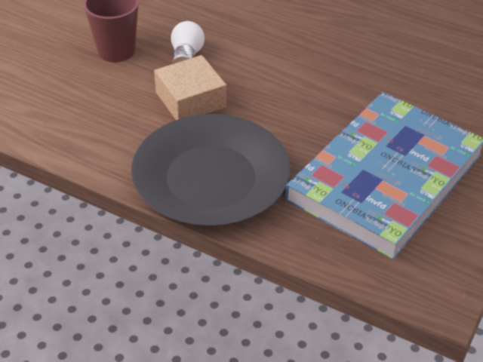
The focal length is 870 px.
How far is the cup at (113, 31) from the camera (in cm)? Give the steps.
Real size ≈ 5.6 cm
Opposite edges: (91, 31), (136, 31)
Apparent size = 136 - 91 = 45 px
Distance from the camera = focal length · real size / apparent size = 870 · 5.6 / 45 = 108.3 cm
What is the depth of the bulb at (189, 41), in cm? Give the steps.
Real size ≈ 4.0 cm
Opposite edges: (172, 43), (203, 41)
Apparent size = √((203 - 172)² + (43 - 41)²) = 31 px
Distance from the camera = focal length · real size / apparent size = 870 · 4.0 / 31 = 112.3 cm
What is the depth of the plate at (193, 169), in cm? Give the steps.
Real size ≈ 17.6 cm
Opposite edges: (131, 169), (289, 169)
Apparent size = 289 - 131 = 158 px
Distance from the camera = focal length · real size / apparent size = 870 · 17.6 / 158 = 96.9 cm
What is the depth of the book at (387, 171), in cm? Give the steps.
Real size ≈ 14.1 cm
Opposite edges: (341, 133), (433, 210)
Apparent size = √((433 - 341)² + (210 - 133)²) = 120 px
Distance from the camera = focal length · real size / apparent size = 870 · 14.1 / 120 = 102.2 cm
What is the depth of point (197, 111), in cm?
106.1
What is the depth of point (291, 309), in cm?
176.7
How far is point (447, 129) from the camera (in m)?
1.020
